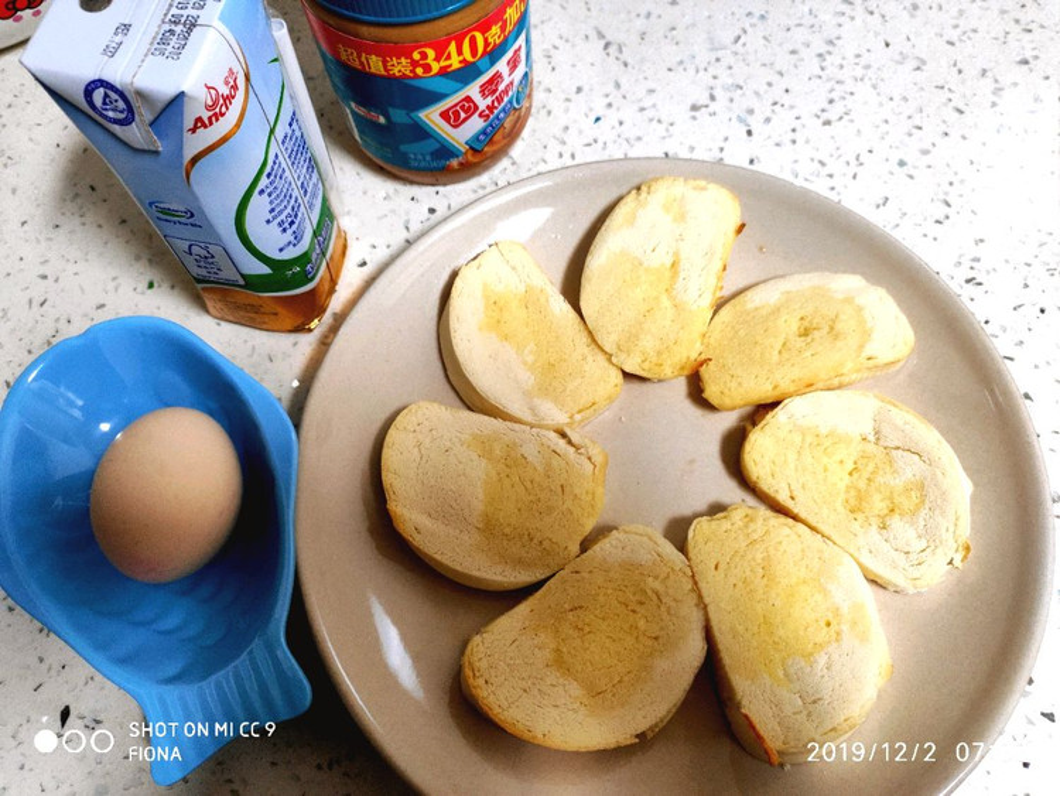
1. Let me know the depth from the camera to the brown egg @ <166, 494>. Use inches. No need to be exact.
12 inches
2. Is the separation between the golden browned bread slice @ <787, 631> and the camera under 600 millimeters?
Yes
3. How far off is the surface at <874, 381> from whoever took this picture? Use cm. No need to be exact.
34 centimeters
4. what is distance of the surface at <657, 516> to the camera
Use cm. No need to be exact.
33 centimeters
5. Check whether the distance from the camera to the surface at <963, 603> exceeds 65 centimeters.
No
